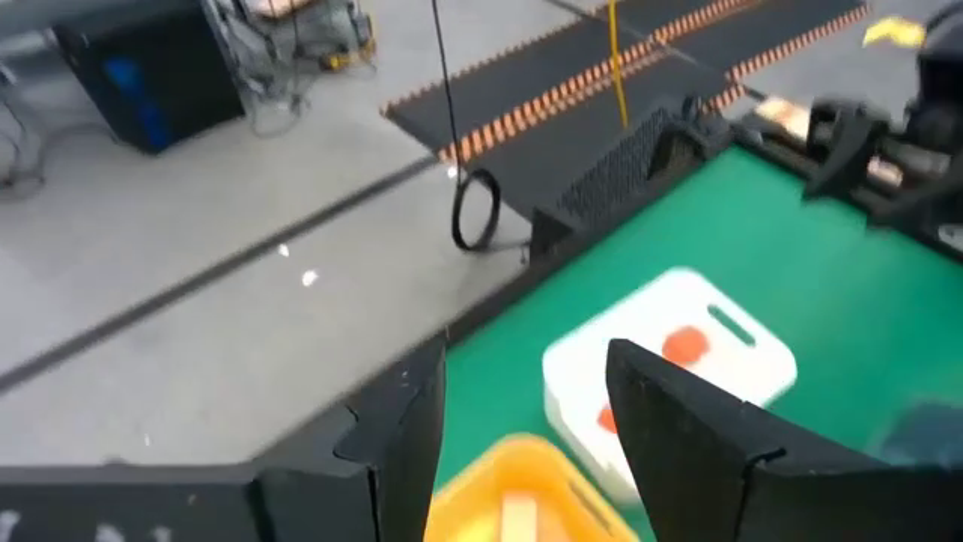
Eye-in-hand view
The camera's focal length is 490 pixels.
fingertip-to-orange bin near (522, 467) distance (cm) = 32
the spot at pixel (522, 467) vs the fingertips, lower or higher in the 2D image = lower
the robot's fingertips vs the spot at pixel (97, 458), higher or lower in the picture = higher
